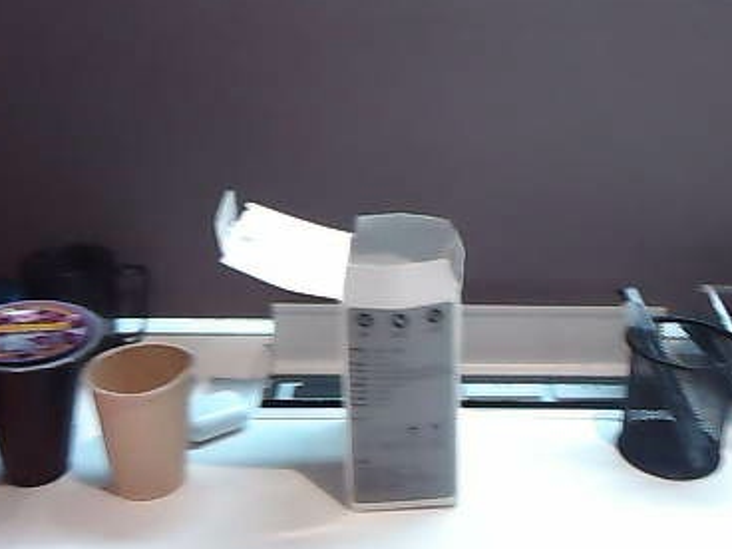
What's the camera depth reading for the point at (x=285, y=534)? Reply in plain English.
Relative to the camera, the point at (x=285, y=534) sits at a depth of 24.9 inches.

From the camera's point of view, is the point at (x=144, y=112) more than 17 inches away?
yes

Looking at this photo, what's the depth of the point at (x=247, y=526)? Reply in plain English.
The camera's distance to the point at (x=247, y=526) comes out to 25.3 inches.

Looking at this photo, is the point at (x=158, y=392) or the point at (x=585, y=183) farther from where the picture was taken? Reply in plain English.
Depth comparison of the point at (x=158, y=392) and the point at (x=585, y=183): the farther is the point at (x=585, y=183).

